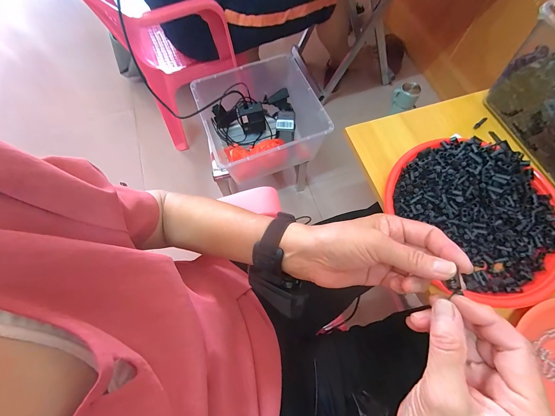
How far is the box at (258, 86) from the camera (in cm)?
73.1
